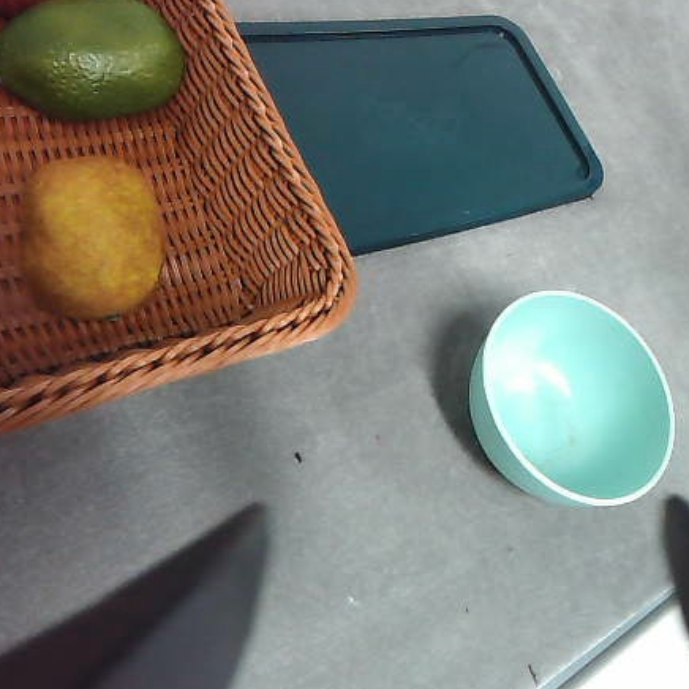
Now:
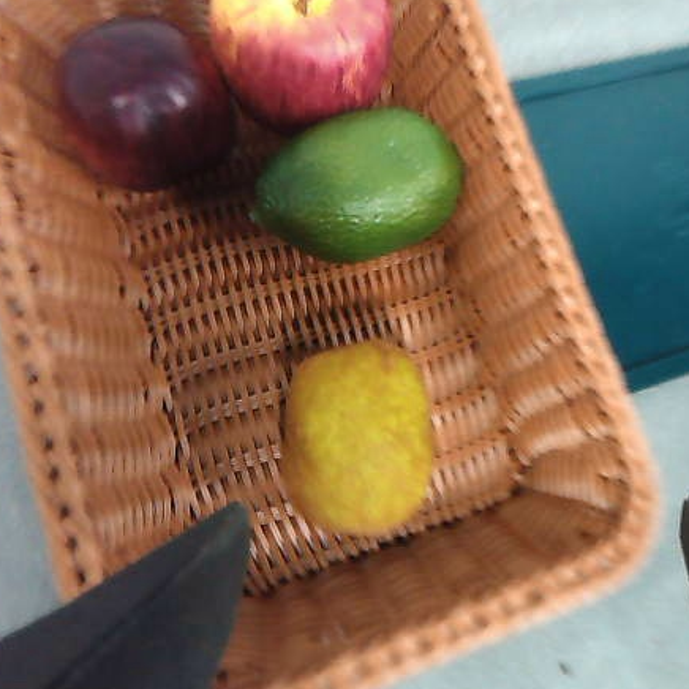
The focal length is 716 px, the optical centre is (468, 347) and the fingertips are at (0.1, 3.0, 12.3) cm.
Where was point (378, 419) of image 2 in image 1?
[110, 203]
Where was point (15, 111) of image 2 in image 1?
out of view
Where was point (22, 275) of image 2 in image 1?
out of view
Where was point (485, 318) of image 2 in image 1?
[212, 177]
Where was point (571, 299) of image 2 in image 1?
[280, 138]
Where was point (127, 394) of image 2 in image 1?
out of view
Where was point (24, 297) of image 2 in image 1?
out of view
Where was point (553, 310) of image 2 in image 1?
[266, 146]
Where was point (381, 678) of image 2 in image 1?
[111, 387]
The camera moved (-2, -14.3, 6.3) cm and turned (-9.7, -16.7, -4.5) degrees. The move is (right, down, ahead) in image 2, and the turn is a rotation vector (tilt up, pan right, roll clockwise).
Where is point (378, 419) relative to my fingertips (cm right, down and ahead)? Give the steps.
In image 1: (110, 203)
Lens distortion: small
Without the rotation = (110, 203) rotated by (9.7, 16.7, 4.5) degrees = (349, 72)
Parallax in y = 72 − 419 = -347 px
Pixels from centre = 72 − 347 = -275 px
Depth = (focal length × move down − pixels from centre × move ahead) / parallax = (716 × (-14.3) − (-275) × 6.3) / (-347) = (-10238.8 − (-1732.5)) / (-347) = -8506.3 / (-347) = 24.5 cm
Right of the camera = (x − centre x) × depth / focal length = (378 − 468) × 24.5 / 716 = -3.1 cm
Down from the camera = (y − centre y) × depth / focal length = (419 − 347) × 24.5 / 716 = 2.5 cm
From the fingertips = (right, down, depth) − fingertips = (-3.1, 2.5, 24.5) − (0.1, 3.0, 12.3) = (-3.2, -0.5, 12.2) cm
Would closing now pinch that exact spot? no
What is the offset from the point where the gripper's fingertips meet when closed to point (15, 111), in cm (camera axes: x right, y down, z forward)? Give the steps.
In image 1: out of view, so can't triangulate
Estimated depth ≈ 25.6 cm
Right of the camera = (x − centre x) × depth / focal length = (15 − 468) × 25.6 / 716 = -16.2 cm
Down from the camera = (y − centre y) × depth / focal length = (111 − 347) × 25.6 / 716 = -8.4 cm
From the fingertips = (right, down, depth) − fingertips = (-16.2, -8.4, 25.6) − (0.1, 3.0, 12.3) = (-16.3, -11.4, 13.3) cm
Would closing now pinch that exact spot? no
